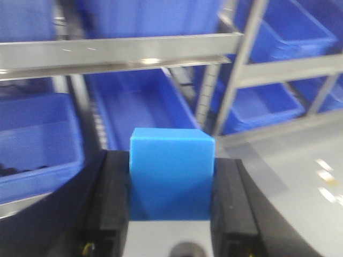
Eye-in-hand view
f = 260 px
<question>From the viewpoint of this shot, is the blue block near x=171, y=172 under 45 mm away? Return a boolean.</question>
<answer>false</answer>
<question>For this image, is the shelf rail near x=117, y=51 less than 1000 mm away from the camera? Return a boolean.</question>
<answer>true</answer>
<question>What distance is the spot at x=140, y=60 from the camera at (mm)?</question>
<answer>Somewhere near 754 mm.</answer>
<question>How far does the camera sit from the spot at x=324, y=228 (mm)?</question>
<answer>Somewhere near 1166 mm.</answer>
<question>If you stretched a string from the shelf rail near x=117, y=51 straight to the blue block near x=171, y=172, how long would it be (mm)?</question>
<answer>645 mm</answer>
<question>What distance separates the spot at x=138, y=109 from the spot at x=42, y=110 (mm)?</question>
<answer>Around 408 mm, point to point.</answer>
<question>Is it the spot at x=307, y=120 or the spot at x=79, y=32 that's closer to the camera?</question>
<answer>The spot at x=79, y=32 is nearer the lens.</answer>
